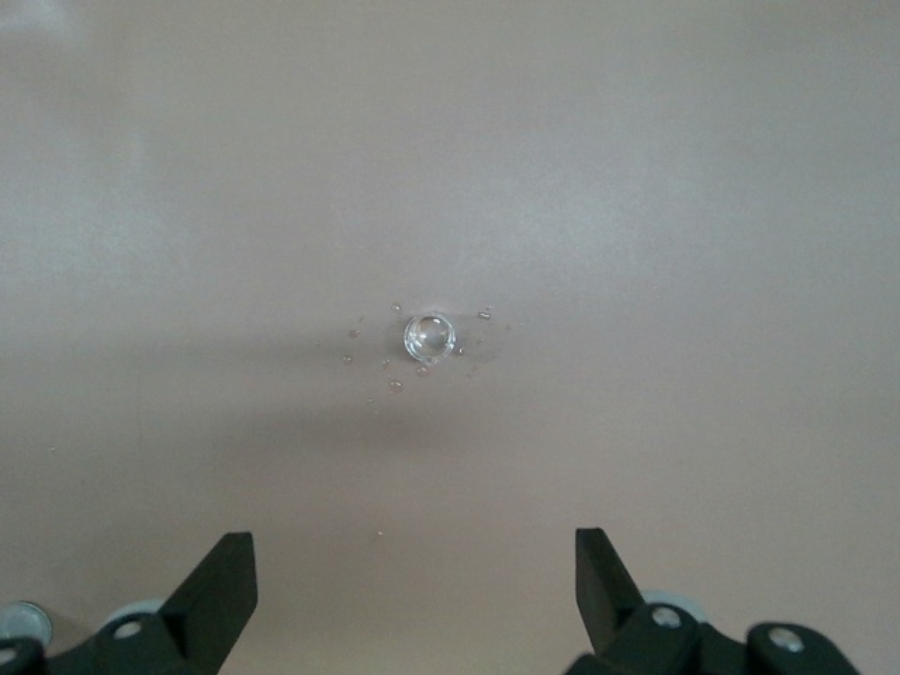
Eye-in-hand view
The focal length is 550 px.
Operator: check: width of the cup < 80 mm?
Robot: yes
